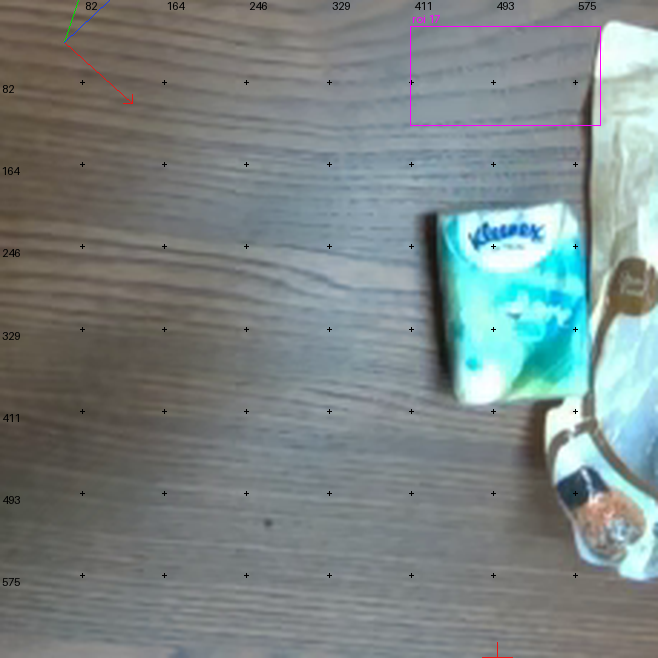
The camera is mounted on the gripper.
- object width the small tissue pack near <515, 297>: 55mm
